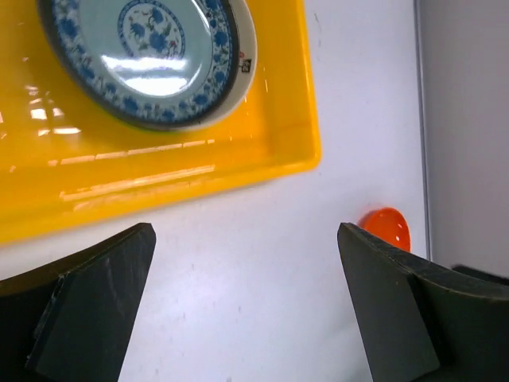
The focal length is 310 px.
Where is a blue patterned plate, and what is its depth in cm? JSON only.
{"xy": [156, 60], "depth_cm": 24.5}
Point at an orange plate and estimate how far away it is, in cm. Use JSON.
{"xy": [76, 166], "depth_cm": 25.1}
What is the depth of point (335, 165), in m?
0.441
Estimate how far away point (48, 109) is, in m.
0.238
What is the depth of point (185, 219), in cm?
31.2
